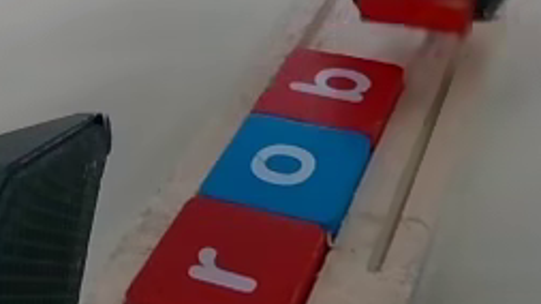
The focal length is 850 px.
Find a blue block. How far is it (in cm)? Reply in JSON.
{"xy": [289, 168], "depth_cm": 20.4}
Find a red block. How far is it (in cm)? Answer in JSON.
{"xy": [229, 275], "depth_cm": 17.5}
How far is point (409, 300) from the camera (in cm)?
17.9
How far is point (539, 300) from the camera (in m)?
0.187
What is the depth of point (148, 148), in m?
0.229
